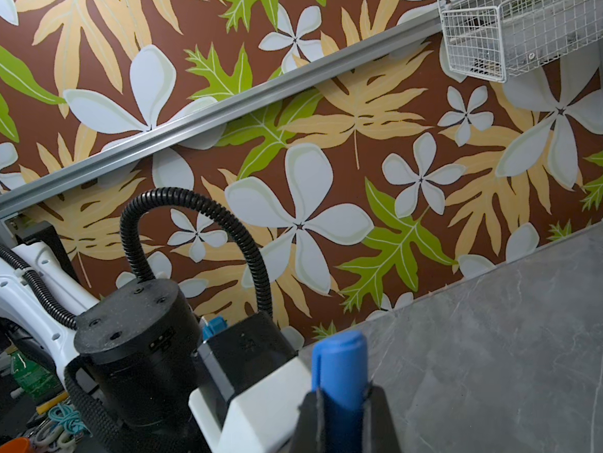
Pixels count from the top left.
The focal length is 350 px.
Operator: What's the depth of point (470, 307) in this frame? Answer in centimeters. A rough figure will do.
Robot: Roughly 54 centimeters.
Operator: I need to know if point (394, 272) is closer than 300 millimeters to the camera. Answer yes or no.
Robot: No.
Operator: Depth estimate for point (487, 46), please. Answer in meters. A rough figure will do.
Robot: Estimated at 0.41 meters.
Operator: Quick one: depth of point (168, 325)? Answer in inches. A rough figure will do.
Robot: The depth is 8 inches.
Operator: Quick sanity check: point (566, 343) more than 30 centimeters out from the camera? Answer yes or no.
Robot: Yes.
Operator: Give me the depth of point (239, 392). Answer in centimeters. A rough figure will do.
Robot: Depth: 12 centimeters.
